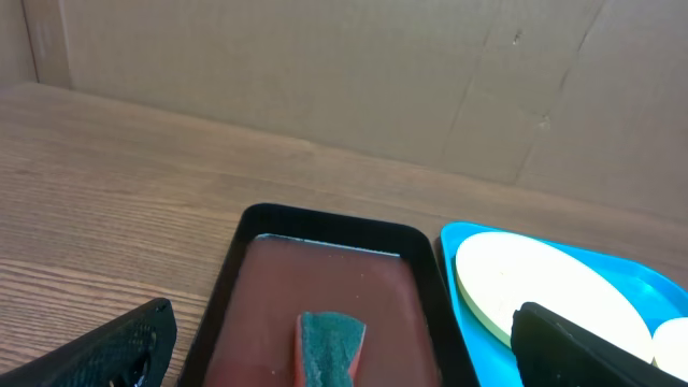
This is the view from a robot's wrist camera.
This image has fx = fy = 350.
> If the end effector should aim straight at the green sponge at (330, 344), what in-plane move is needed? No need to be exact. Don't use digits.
one centimetre to the left, thirteen centimetres down
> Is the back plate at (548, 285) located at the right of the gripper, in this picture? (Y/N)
Y
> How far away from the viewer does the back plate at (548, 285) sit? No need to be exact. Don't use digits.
thirty-nine centimetres
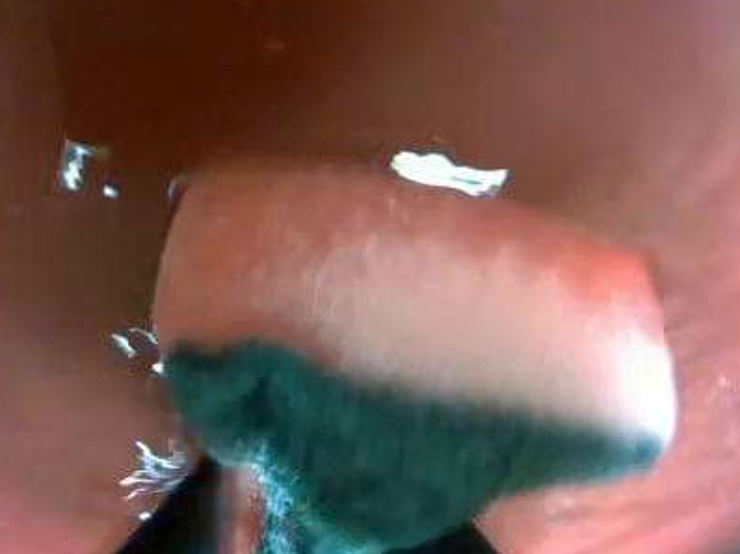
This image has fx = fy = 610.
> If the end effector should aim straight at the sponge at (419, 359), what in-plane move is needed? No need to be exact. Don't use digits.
one centimetre to the right, three centimetres up
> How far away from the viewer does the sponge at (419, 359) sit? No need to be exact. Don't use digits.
seven centimetres
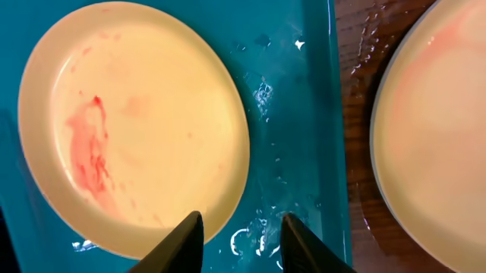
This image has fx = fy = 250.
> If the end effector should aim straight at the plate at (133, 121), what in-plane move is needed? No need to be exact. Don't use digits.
eight centimetres to the left, zero centimetres up
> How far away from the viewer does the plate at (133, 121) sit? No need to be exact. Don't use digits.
nineteen centimetres
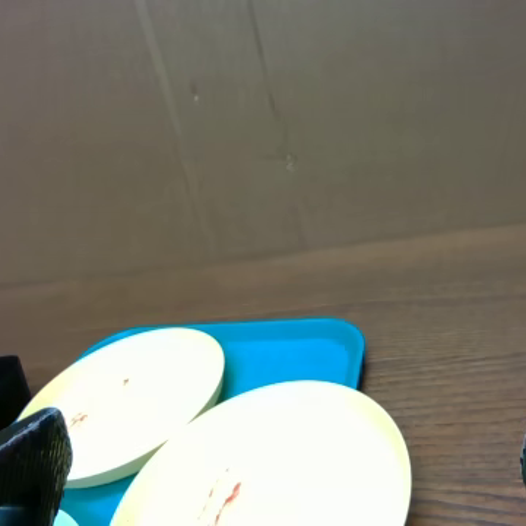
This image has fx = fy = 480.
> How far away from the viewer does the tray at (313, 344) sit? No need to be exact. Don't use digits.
forty-five centimetres
